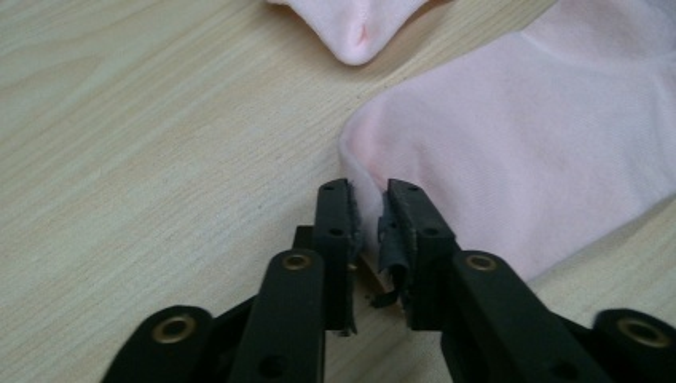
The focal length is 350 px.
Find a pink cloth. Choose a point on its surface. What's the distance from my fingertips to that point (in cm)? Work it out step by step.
Where the fingertips would meet: at (367, 214), depth ≈ 11.4 cm
Pink cloth: at (528, 131), depth ≈ 10.5 cm
Ahead = object depth - fingertip depth = 10.5 - 11.4 = -0.9 cm
Right of the fingertips ≈ 4.8 cm
Down from the fingertips ≈ -2.6 cm
Straight-line distance = √(ahead² + right² + down²) = √((-0.9)² + 4.8² + (-2.6)²) = 5.5 cm
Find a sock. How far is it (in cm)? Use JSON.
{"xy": [356, 26], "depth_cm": 13.8}
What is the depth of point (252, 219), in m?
0.118
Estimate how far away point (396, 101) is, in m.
0.113
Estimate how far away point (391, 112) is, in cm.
11.1
